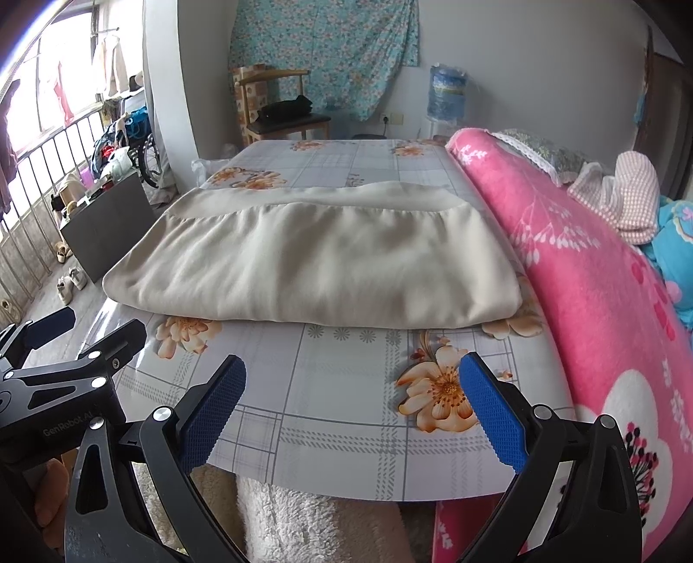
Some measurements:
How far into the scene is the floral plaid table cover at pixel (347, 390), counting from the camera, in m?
It's about 0.215 m away.
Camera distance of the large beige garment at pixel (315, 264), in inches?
I'd say 10.4 in.
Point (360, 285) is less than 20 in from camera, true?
Yes
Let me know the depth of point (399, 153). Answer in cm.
I'd say 59.9 cm.
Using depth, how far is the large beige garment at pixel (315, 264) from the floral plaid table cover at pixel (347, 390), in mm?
The distance is about 124 mm.
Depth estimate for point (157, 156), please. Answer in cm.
150.4 cm, roughly.
